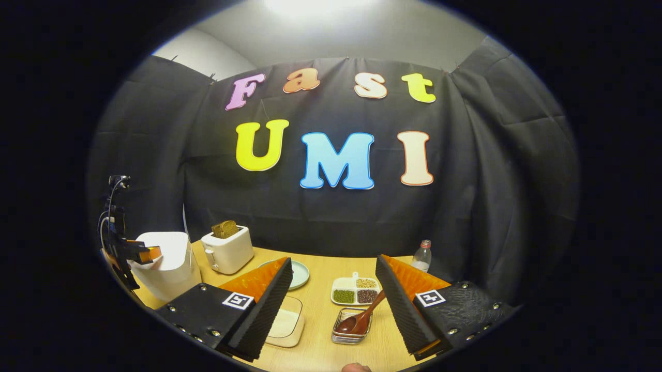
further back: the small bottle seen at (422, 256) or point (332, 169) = Point (332, 169).
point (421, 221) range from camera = 69.7 centimeters.
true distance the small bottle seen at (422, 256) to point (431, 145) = 60.6 centimeters.
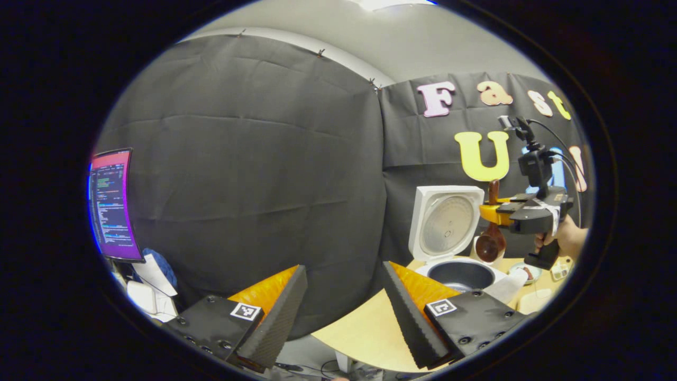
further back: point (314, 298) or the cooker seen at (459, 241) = Point (314, 298).
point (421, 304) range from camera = 7.3 centimeters.
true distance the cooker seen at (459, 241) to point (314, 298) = 82.6 centimeters.
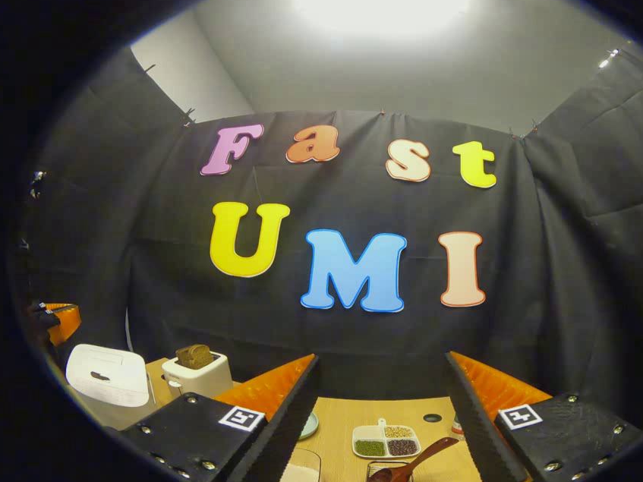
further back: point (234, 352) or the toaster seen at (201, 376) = Point (234, 352).
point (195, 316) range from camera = 84.5 centimeters.
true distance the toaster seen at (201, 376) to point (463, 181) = 118.8 centimeters.
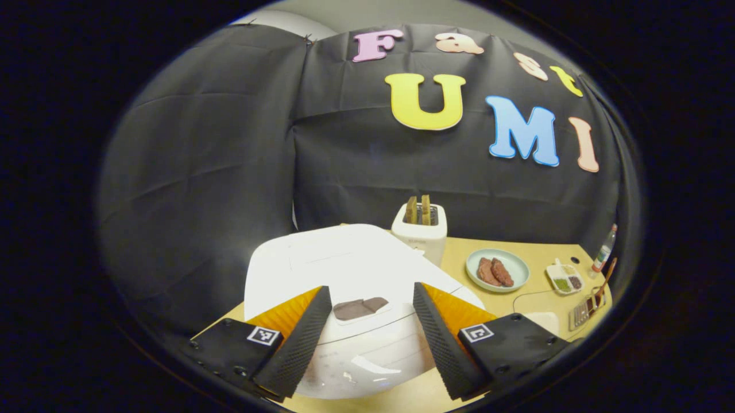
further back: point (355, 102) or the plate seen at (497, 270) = Point (355, 102).
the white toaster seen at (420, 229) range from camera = 43.8 centimeters.
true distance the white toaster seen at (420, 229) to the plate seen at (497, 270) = 28.6 centimeters.
